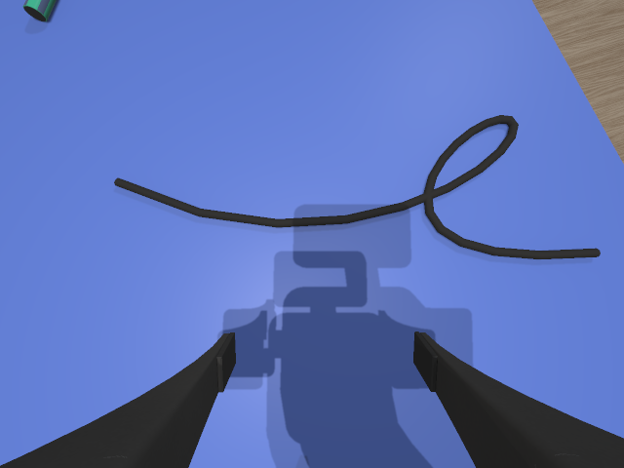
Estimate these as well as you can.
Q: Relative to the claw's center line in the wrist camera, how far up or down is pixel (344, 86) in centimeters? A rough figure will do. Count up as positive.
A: 14
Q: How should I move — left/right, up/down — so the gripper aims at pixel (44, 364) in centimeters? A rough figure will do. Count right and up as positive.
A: (-17, -5)
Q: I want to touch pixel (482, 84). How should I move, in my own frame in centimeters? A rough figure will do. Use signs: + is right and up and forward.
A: (12, 14, 14)
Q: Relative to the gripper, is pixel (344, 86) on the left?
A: No
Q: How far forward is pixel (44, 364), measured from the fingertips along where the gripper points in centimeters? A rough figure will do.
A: 7
